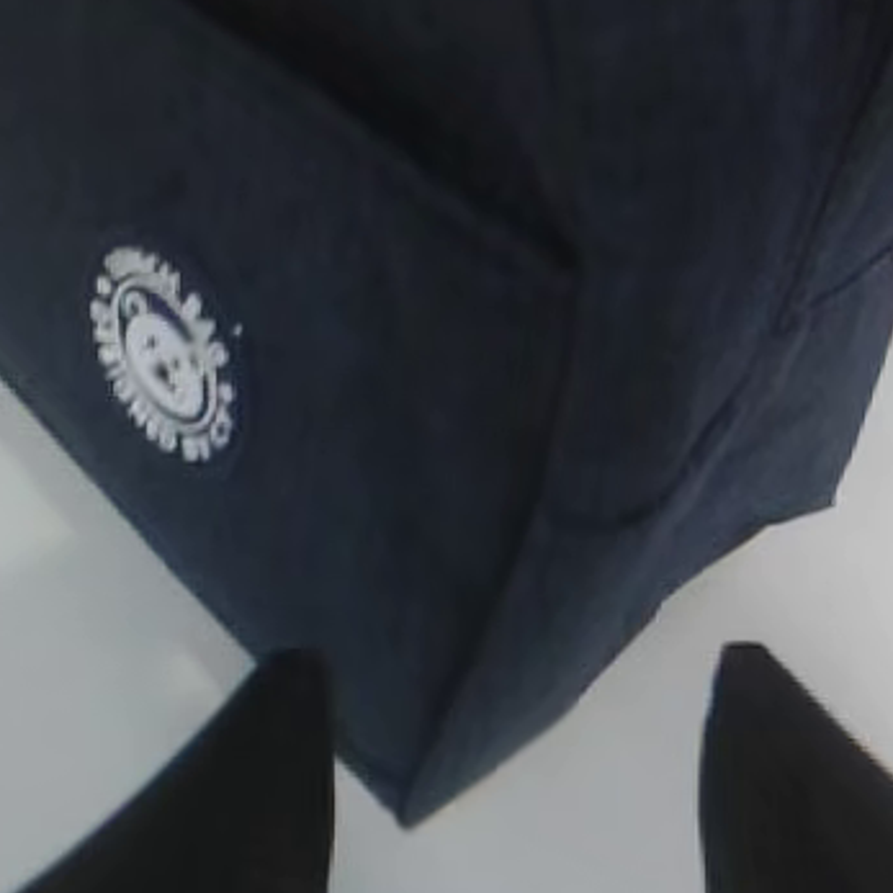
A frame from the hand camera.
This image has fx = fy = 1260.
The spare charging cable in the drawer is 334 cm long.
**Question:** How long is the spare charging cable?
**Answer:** The spare charging cable is 334 cm long.

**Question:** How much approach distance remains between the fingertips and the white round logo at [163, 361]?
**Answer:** 6.8cm

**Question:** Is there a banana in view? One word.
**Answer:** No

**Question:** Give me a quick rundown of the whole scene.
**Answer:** A dark navy fabric item, possibly a bag, fills most of the view and has a round white logo with a face and lettering around it. It sits against a pale, smooth background. Two black gripper fingers poke in from the bottom corners.

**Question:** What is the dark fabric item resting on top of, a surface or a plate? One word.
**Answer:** Surface

